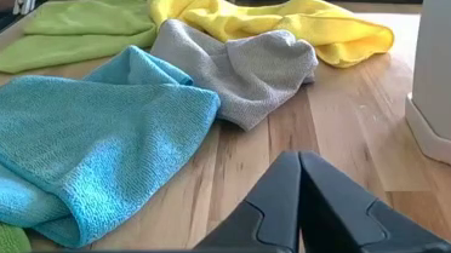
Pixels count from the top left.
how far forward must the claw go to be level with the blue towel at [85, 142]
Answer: 7.6 inches
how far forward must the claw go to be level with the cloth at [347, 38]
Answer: 16.1 inches
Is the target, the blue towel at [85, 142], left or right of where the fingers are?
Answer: left
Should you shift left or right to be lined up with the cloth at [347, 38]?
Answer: right
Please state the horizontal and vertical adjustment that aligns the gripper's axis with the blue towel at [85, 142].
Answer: 6.1 inches left and 3.5 inches down
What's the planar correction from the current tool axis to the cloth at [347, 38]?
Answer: 3.9 inches right and 1.9 inches down
